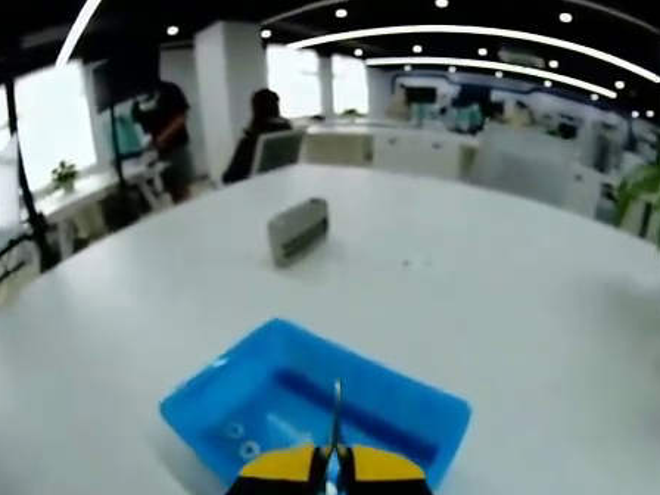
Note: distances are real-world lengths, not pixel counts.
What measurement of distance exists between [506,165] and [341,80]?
5328 millimetres

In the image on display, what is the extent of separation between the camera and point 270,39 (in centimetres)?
441.4

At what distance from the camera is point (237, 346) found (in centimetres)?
22.2

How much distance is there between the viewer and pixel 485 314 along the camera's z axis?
31.9 cm

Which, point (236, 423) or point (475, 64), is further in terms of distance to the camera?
point (475, 64)

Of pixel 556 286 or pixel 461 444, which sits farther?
pixel 556 286

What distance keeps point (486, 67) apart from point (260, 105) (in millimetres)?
5071

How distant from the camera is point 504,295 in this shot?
35.0 cm

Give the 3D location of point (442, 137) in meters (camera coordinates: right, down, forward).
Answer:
(0.920, -0.934, 2.357)

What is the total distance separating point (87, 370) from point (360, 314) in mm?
323

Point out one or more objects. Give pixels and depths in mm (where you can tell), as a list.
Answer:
- container (209, 411): 198 mm
- tweezers (336, 417)

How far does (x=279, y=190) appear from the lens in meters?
0.831

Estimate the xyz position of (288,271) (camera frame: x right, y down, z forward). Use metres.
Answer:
(-0.058, 0.033, 0.425)

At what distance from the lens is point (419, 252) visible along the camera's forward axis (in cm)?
46.0

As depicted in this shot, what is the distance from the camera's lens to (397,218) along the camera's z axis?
594mm

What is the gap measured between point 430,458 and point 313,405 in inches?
3.97

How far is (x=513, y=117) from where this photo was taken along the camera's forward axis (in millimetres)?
4372

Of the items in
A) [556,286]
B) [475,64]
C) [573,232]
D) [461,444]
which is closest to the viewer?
[461,444]
